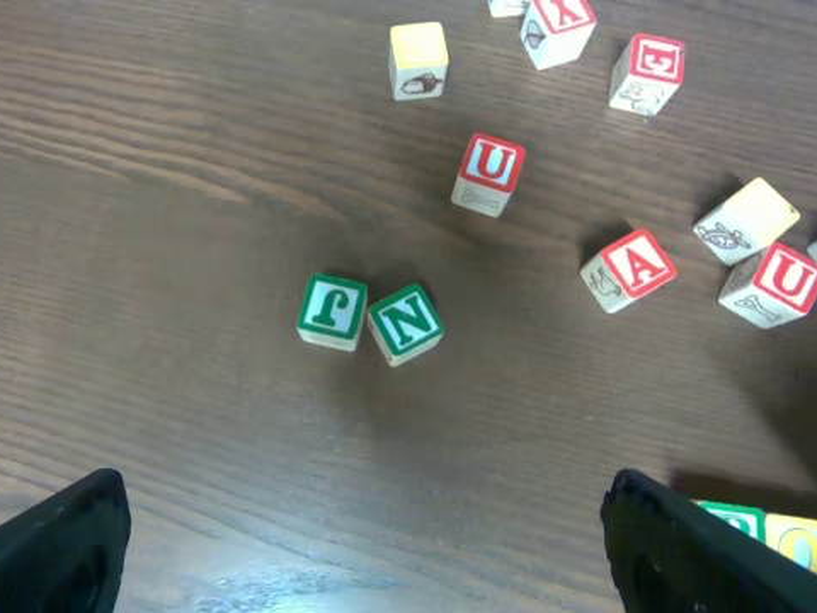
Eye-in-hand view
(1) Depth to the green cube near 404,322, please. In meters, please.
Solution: ~0.273 meters
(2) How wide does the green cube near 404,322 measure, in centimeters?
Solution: ~3.2 centimeters
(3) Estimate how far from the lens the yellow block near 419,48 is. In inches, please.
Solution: ~12.4 inches
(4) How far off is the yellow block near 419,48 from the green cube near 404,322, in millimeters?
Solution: ~162 millimeters
